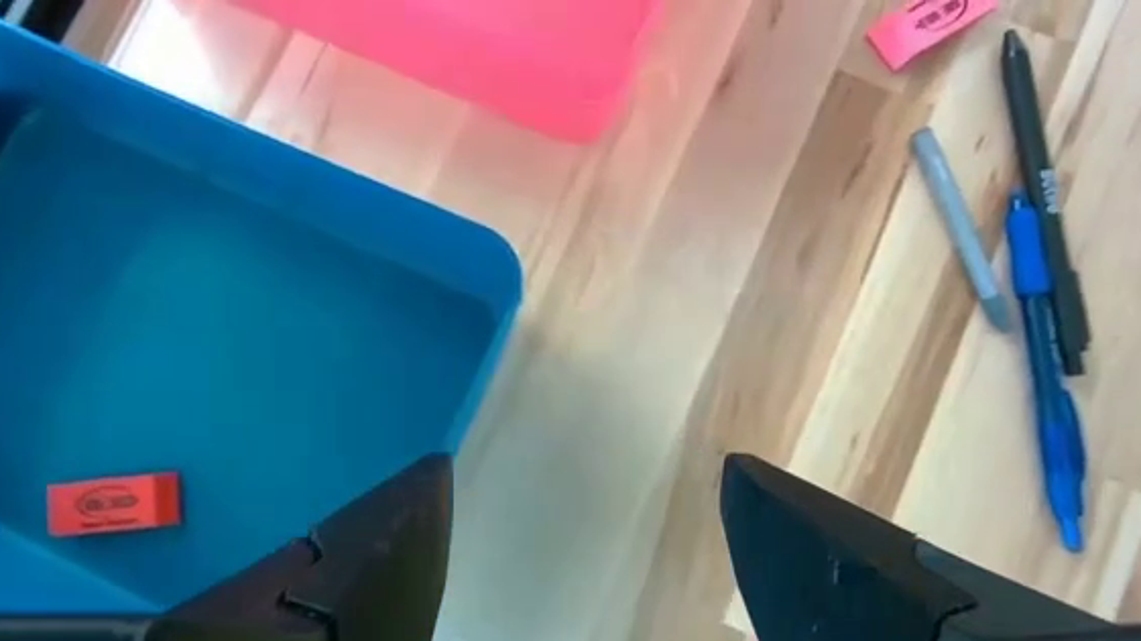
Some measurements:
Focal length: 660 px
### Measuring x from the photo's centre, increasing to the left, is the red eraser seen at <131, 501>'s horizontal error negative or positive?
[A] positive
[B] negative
A

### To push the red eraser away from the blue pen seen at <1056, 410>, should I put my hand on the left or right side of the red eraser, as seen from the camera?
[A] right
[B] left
A

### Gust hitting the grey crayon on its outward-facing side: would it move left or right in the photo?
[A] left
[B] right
A

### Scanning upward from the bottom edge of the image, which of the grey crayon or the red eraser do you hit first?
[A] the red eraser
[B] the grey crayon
A

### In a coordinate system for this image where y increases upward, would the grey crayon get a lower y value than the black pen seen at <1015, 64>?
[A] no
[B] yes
B

